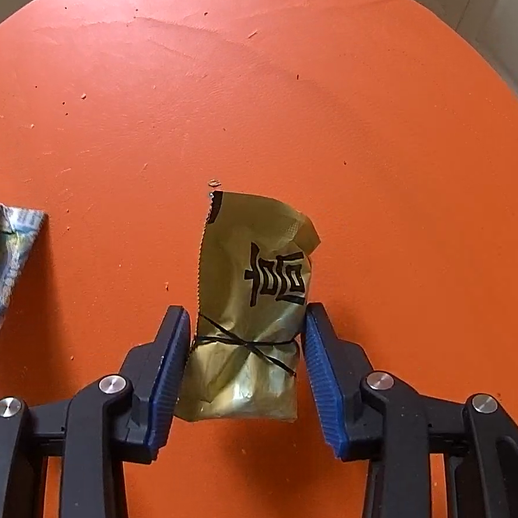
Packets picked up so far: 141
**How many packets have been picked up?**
141 packets

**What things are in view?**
Gold packet, gripper, orange surface, crumbs, part of another wrapper.

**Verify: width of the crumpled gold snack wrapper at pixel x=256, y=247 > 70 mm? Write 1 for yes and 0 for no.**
0

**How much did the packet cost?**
Can't tell from the photo.

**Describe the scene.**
A gripper with dark arms and blue pads is positioned around a gold packet with dark printed markings. The packet is over a round orange surface scattered with small crumbs. Part of another shiny wrapper shows at the left edge.

